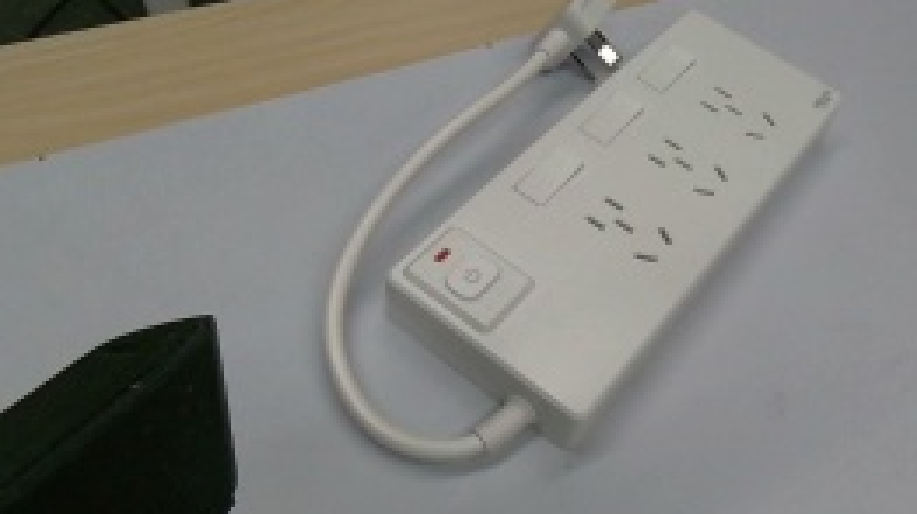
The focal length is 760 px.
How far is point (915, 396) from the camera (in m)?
0.29
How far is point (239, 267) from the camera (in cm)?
28.2
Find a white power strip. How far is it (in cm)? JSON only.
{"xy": [544, 291], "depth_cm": 26.4}
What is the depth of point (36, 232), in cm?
27.7
